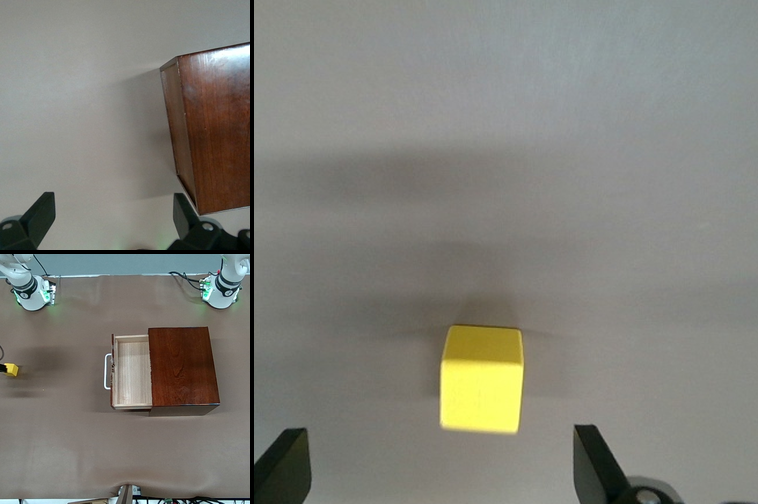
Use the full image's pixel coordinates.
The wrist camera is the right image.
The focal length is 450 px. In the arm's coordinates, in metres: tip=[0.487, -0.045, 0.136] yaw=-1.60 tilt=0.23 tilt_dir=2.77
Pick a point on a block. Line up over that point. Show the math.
Block: at (481, 379)
Going straight down, the gripper lands at: (468, 290)
Error right in the picture ≈ 0.011 m
Error up in the picture ≈ -0.037 m
Picture right, in the arm's axes = (cos(yaw), sin(yaw)) = (cos(-1.60), sin(-1.60)) = (-0.029, -1.000)
Picture up, in the arm's axes = (-sin(yaw), cos(yaw)) = (1.000, -0.029)
Move = error right × picture right + error up × picture up = 0.011 × (-0.029, -1.000) + (-0.037) × (1.000, -0.029) = (-0.037, -0.010) m
Target = tip + move = (0.487, -0.045) + (-0.037, -0.010) = (0.450, -0.055) m
Length of the move = √((-0.037)² + (-0.010)²) = 0.038 m
Lined up before moving (within 0.02 m)? 0.038 ≥ 0.02, so no
